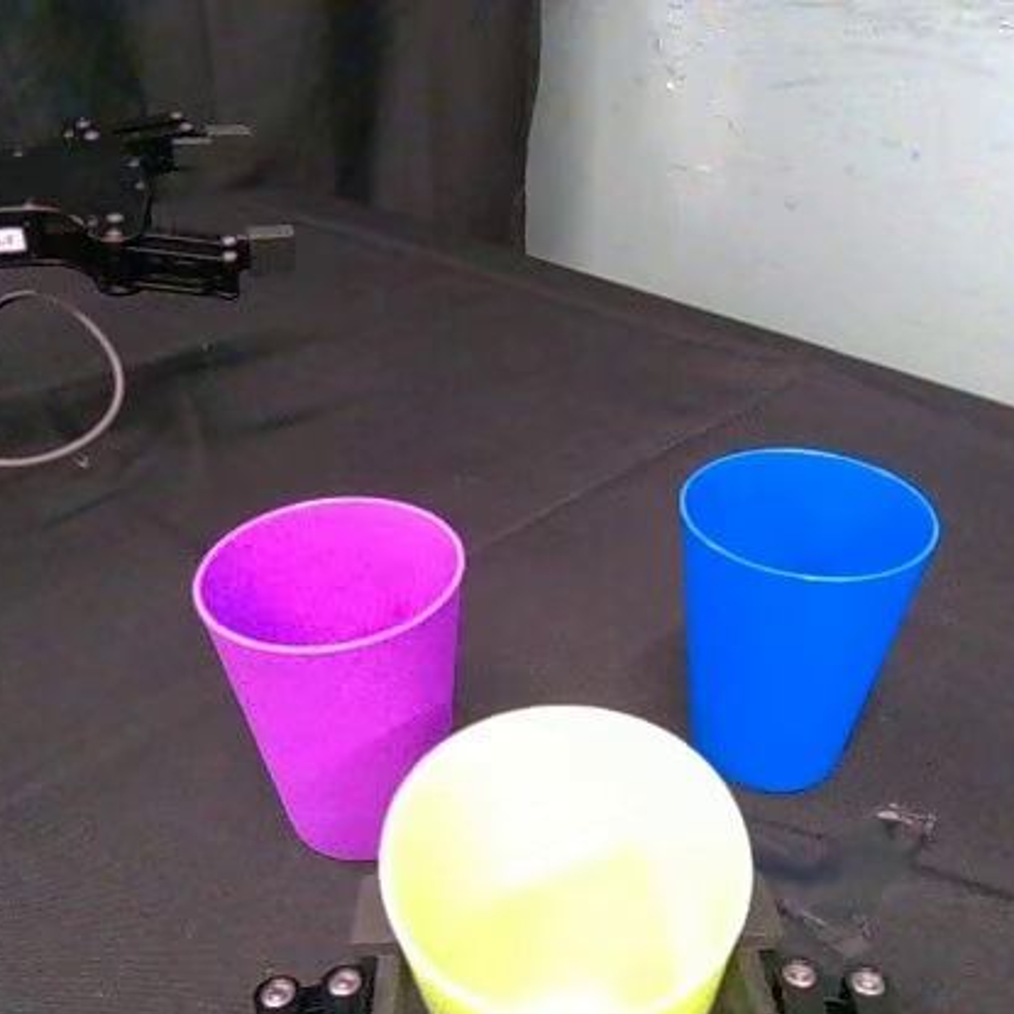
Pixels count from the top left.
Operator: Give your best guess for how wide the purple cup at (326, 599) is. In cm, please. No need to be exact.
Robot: It's about 5 cm across.
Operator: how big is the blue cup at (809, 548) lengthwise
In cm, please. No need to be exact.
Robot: Estimated 10 cm.
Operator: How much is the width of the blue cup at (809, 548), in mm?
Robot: Maybe 52 mm.
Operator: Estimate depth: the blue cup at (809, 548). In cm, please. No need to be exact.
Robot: Somewhere near 28 cm.
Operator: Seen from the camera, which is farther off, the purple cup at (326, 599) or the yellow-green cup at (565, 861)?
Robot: The purple cup is the farther one.
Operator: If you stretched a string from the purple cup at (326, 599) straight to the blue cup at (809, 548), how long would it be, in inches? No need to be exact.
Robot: They're about 6 in apart.
